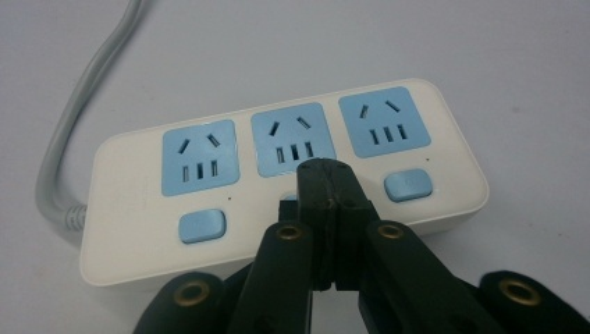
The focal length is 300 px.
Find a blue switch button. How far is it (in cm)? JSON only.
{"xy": [408, 184], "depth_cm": 12.0}
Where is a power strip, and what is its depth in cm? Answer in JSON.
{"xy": [194, 177], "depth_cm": 13.0}
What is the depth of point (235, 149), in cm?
13.5
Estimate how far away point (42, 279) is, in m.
0.14
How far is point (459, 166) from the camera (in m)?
0.12
